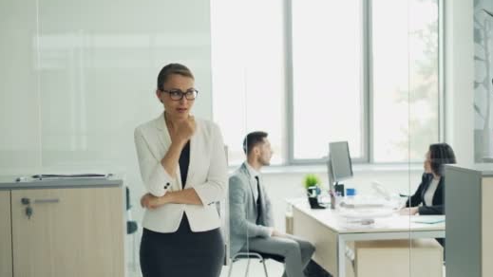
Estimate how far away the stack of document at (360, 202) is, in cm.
441.6
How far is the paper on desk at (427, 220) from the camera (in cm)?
339.8
